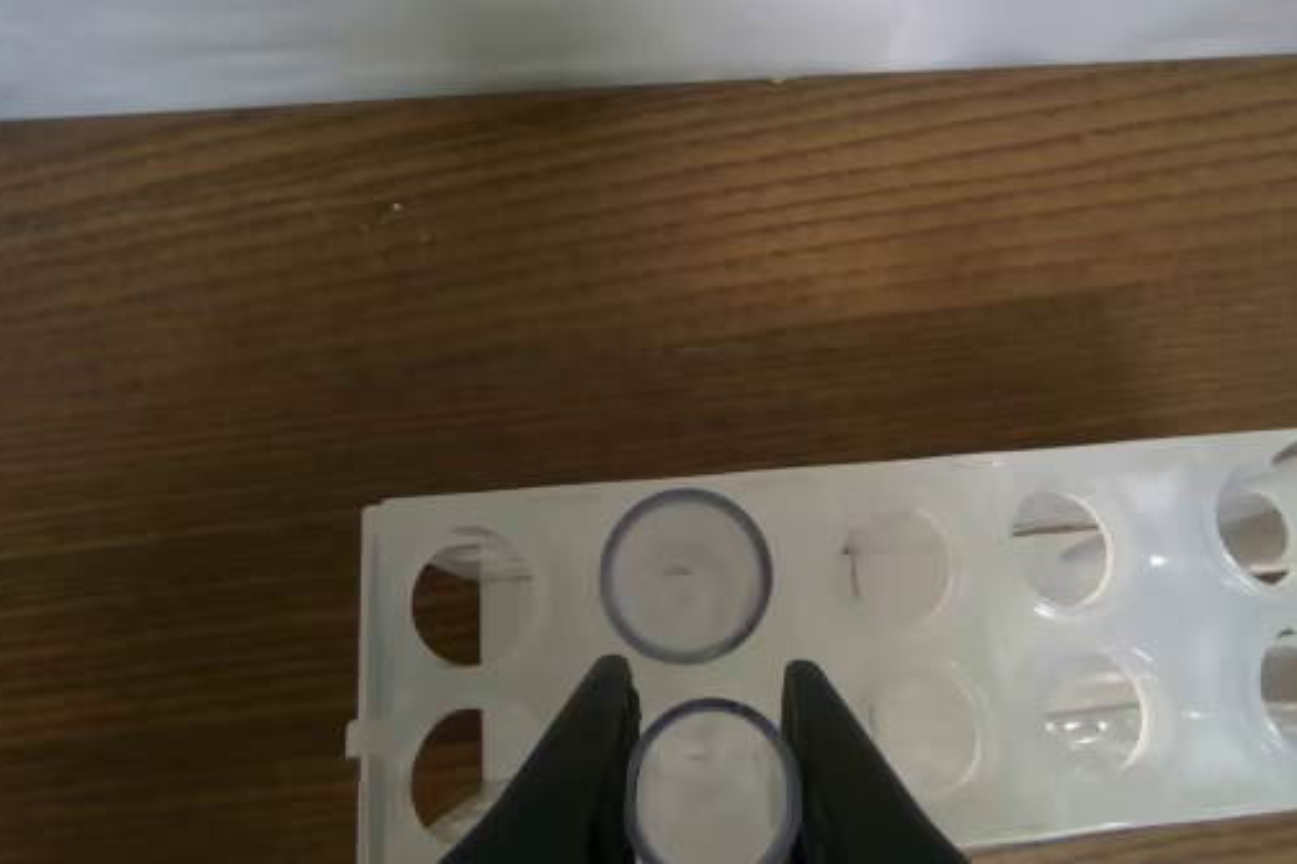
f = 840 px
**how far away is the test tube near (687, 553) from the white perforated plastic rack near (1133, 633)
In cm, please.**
6.7 cm

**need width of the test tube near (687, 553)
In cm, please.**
2.3 cm

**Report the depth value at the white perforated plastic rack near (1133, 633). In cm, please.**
12.1 cm

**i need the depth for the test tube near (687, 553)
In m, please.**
0.114 m

